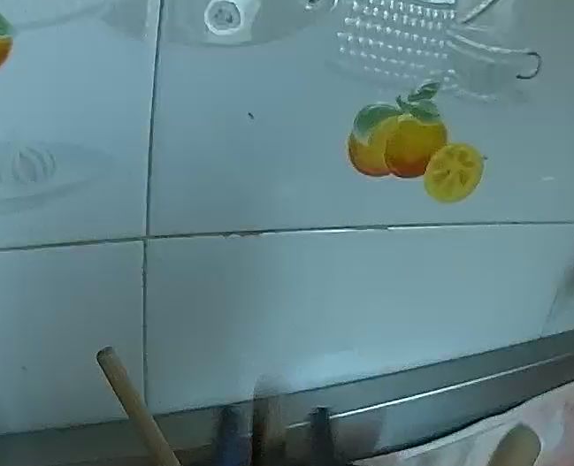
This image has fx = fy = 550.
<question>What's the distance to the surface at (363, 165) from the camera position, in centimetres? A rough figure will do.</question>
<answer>28</answer>
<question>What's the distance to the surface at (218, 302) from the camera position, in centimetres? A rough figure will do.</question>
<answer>28</answer>
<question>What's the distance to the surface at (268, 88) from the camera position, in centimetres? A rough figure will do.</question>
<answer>24</answer>
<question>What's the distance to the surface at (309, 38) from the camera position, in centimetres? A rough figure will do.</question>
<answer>24</answer>
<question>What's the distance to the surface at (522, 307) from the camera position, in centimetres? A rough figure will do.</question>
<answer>40</answer>
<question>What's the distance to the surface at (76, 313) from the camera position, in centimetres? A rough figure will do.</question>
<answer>25</answer>
